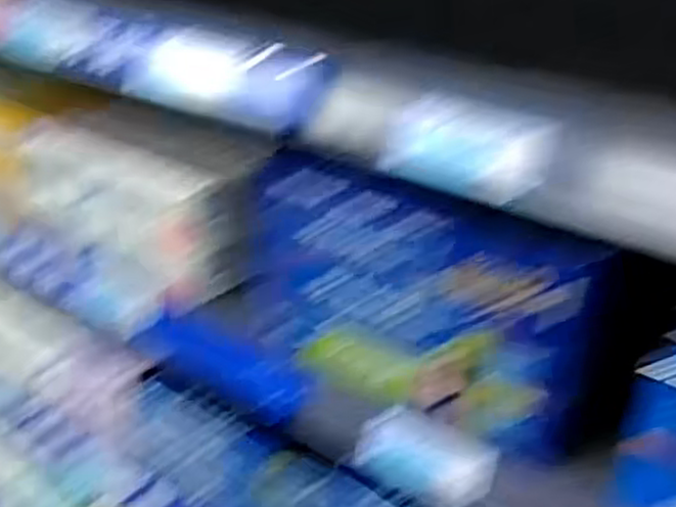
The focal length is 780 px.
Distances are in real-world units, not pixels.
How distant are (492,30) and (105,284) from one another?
486 mm

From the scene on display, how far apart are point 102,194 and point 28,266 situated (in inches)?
5.30

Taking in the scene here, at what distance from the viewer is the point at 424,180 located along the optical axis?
445 millimetres

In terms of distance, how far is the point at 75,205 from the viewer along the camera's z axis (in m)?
0.682

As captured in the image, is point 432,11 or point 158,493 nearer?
point 158,493

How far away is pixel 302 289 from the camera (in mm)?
565

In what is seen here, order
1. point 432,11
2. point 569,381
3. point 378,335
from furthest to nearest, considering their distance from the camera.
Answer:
1. point 432,11
2. point 378,335
3. point 569,381

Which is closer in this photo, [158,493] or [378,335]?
[378,335]

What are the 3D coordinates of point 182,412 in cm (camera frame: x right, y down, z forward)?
(-14.4, 14.7, 72.5)

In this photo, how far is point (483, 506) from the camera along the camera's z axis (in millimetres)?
522

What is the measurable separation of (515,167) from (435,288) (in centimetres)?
11.8

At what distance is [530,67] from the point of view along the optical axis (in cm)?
84.4

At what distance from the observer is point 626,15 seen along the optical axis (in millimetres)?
765

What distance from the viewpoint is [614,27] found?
776 millimetres

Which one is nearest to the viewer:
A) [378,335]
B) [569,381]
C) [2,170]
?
[569,381]

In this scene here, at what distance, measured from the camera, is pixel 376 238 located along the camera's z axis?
519 millimetres

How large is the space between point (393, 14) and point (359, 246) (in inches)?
17.15

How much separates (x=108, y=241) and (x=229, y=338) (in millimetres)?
145

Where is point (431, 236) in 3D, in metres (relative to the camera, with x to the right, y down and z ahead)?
(0.059, -0.011, 0.498)

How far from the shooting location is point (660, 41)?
0.750m

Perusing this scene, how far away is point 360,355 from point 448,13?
0.466 meters

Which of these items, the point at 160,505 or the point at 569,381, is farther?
the point at 160,505

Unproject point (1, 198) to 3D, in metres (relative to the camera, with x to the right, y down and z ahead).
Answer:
(-0.321, -0.052, 0.751)
